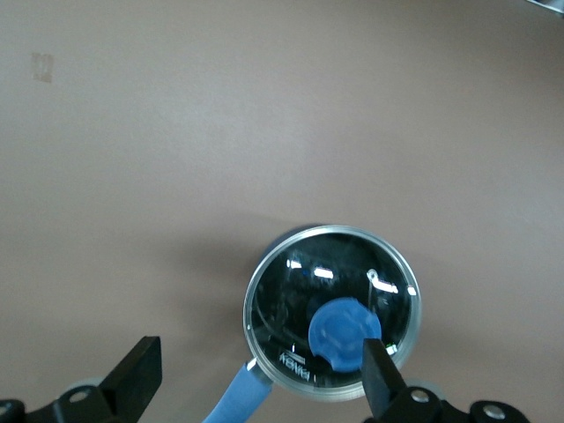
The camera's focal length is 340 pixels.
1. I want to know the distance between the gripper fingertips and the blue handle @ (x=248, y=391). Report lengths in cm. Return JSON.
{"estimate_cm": 20.0}
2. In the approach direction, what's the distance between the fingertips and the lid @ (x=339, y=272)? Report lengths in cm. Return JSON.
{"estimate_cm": 21.4}
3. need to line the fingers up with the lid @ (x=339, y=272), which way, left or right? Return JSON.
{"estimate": "right"}
